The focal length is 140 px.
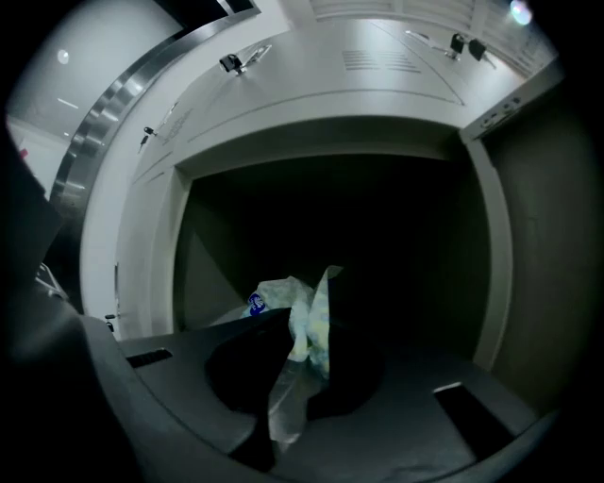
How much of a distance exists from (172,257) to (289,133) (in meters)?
0.17

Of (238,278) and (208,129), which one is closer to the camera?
(208,129)

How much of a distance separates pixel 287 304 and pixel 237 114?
183 millimetres

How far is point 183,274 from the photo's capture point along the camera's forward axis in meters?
0.16

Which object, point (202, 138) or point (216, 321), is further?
point (216, 321)

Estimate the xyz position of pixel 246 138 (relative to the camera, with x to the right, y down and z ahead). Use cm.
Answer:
(-4.0, -7.5, 8.8)

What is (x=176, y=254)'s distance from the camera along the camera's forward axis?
0.497ft

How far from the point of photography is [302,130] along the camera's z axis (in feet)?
0.26

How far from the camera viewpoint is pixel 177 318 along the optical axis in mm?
147

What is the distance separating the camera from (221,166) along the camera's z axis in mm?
114

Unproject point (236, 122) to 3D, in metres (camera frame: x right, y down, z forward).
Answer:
(-0.054, -0.098, 0.093)

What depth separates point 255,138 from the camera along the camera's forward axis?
88mm

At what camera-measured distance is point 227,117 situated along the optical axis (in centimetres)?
10.0

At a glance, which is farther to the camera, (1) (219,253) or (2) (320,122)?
(1) (219,253)

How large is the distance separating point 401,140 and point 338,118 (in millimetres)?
41

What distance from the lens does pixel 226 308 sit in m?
0.25

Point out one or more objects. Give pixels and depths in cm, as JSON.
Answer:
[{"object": "packet", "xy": [274, 294], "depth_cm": 14.0}]

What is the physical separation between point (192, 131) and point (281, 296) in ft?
0.72
